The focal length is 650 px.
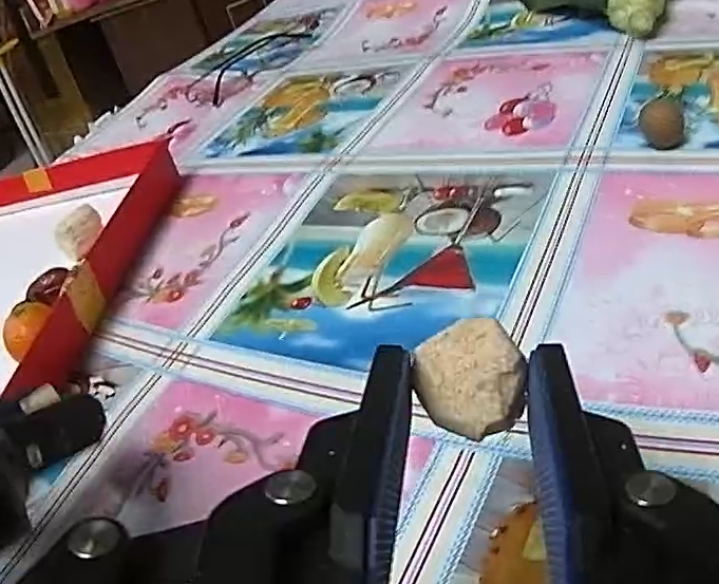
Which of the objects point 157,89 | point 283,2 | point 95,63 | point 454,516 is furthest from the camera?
point 95,63

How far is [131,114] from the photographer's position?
1.800 ft

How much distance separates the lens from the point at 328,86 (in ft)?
1.539

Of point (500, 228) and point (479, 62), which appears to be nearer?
point (500, 228)

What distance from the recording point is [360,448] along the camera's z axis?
8.7cm

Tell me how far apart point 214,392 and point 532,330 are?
124 millimetres

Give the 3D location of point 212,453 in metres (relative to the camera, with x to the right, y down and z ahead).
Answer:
(-0.054, 0.059, 0.227)

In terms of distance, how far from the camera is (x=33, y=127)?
1.984m

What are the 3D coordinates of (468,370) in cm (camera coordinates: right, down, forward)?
(1.9, 1.4, 11.3)

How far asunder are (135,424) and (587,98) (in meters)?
0.281

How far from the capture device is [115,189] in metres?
0.419

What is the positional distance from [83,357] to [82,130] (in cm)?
214.6

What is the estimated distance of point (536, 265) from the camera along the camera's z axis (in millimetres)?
245

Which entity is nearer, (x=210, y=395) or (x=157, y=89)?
(x=210, y=395)

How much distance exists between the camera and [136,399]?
0.863 ft

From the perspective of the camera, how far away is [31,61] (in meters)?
2.048

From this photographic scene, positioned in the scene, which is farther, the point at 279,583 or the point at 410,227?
the point at 410,227

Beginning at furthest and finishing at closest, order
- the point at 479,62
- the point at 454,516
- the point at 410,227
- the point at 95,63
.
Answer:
the point at 95,63 > the point at 479,62 > the point at 410,227 > the point at 454,516

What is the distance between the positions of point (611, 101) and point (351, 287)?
0.176m

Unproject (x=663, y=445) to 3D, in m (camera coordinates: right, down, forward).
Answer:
(0.084, 0.046, 0.168)

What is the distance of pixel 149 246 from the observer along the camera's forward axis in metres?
0.363

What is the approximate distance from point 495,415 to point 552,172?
202mm

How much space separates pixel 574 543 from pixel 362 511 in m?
0.025
